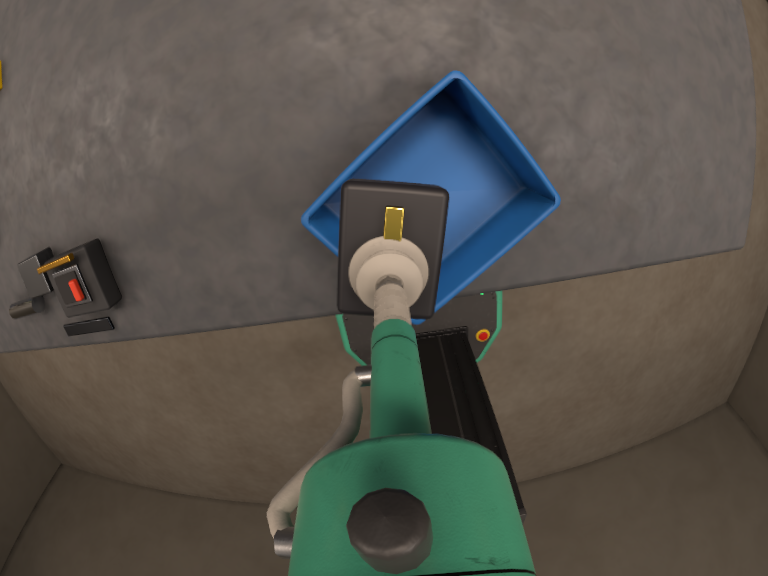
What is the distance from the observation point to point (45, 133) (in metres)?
0.331

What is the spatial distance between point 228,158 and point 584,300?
146.8 cm

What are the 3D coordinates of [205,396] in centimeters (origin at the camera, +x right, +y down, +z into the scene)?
(-95.5, 58.1, 158.1)

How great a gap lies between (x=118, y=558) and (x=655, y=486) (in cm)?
408.8

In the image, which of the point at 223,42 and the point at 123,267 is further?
the point at 123,267

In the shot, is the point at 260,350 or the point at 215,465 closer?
the point at 260,350

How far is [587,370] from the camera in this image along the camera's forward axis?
1520mm

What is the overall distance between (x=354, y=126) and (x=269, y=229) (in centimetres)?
17.3

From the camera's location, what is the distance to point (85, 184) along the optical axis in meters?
0.381

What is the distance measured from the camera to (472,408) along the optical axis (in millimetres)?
780

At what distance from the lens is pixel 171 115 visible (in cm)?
35.1

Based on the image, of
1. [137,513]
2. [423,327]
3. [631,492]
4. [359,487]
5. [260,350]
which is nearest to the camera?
[359,487]

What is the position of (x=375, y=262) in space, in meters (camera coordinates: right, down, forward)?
(-0.004, -0.013, 0.172)

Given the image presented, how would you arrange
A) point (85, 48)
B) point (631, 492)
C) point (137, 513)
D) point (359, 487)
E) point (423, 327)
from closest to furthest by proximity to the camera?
point (359, 487) → point (85, 48) → point (423, 327) → point (631, 492) → point (137, 513)

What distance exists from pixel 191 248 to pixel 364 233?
0.369 meters

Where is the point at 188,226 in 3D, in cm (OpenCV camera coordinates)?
(-27.7, -8.7, 42.1)

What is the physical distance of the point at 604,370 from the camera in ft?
5.011

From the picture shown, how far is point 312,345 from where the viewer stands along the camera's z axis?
142.1cm

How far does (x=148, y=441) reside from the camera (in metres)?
1.824

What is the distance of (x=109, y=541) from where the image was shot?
1.591 metres

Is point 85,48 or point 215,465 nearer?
point 85,48

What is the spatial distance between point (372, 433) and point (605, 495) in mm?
2571

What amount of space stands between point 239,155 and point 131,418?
2.277 metres
